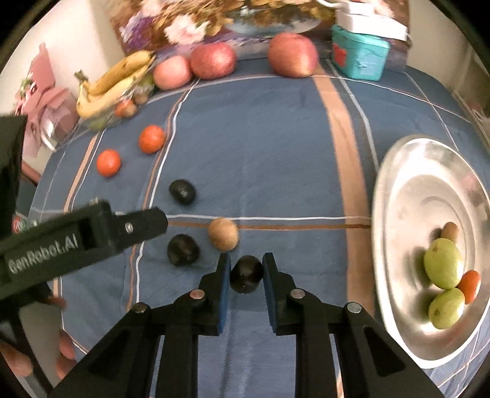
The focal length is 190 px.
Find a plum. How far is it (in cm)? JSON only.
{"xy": [246, 274], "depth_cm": 11.2}
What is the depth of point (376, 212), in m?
0.108
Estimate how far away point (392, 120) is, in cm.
15.8
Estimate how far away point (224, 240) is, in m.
0.140
